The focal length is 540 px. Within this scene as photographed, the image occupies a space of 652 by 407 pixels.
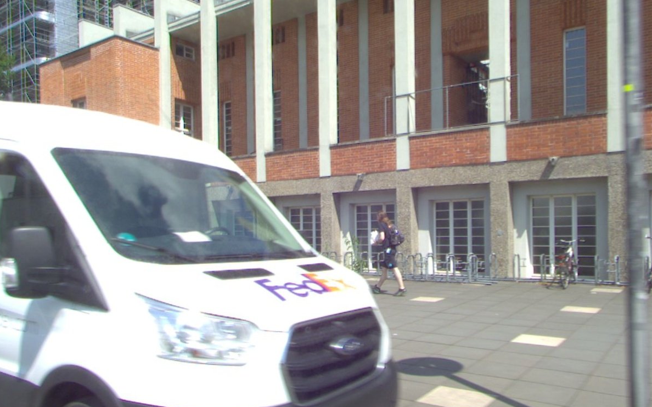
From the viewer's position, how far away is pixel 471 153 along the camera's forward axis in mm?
15366

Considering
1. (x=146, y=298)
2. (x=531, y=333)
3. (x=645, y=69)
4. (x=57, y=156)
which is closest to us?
(x=146, y=298)

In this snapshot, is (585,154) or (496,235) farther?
(496,235)

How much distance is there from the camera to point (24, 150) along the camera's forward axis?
3.22m

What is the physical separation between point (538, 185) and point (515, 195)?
64 centimetres

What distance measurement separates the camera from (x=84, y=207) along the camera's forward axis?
2888 millimetres

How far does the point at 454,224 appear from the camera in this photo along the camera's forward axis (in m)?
16.6

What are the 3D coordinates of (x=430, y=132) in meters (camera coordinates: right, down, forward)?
(3.66, -2.37, 18.91)

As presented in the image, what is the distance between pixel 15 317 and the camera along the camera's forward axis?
3033 millimetres

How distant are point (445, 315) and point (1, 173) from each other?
7374 millimetres

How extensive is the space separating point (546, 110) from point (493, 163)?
10.4 feet

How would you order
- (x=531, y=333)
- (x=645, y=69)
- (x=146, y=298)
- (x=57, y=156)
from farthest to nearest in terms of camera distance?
(x=531, y=333) > (x=645, y=69) > (x=57, y=156) > (x=146, y=298)

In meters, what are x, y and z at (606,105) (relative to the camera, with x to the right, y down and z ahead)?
(8.12, -2.72, 15.69)

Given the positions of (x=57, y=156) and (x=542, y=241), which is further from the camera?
(x=542, y=241)

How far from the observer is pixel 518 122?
47.9ft

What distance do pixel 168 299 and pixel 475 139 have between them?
1390cm

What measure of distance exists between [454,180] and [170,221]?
39.5ft

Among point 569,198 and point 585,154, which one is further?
point 569,198

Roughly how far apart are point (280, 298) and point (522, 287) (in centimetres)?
1105

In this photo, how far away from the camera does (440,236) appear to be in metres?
16.7

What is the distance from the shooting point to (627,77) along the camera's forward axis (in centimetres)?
358

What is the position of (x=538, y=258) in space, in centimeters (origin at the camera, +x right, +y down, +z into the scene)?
(597, 148, 1503)

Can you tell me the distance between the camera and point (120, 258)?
107 inches
